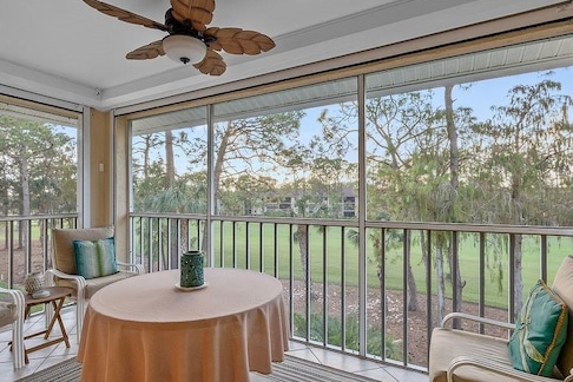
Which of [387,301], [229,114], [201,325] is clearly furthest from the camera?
[229,114]

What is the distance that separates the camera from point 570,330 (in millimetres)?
1505

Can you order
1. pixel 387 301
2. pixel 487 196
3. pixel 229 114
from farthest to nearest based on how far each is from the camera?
1. pixel 229 114
2. pixel 387 301
3. pixel 487 196

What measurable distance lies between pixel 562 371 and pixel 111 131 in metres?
4.59

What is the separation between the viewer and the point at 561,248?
89.2 inches

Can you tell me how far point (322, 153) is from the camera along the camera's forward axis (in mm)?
2960

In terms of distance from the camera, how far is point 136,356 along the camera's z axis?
51.4 inches

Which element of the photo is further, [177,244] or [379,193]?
[177,244]

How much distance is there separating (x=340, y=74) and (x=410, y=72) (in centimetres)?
54

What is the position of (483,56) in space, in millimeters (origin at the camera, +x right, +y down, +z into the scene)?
(1359, -934, 2419)

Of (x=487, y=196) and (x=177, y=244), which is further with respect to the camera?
(x=177, y=244)

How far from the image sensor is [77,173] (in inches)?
152

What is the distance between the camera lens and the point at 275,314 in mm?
1658

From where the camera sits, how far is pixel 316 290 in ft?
10.4

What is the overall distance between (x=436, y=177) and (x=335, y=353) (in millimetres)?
1643

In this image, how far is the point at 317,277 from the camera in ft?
10.4

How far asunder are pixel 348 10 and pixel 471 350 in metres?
2.24

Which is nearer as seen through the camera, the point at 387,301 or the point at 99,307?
the point at 99,307

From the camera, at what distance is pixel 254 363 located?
151cm

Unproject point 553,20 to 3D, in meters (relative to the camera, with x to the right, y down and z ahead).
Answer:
(1.60, -1.03, 2.14)

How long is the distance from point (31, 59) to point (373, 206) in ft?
11.1

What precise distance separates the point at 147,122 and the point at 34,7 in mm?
1985

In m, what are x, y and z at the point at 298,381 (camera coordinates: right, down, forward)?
(0.08, 1.33, 2.31)
